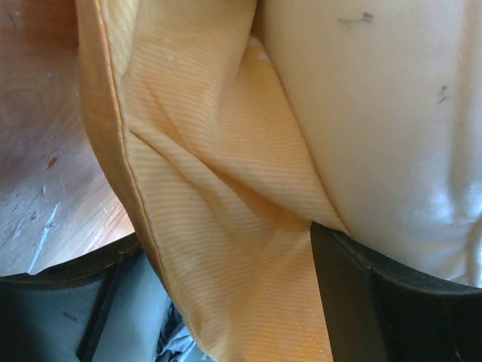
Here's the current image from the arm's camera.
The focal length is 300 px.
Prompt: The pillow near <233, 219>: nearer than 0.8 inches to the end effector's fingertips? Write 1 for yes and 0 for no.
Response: 0

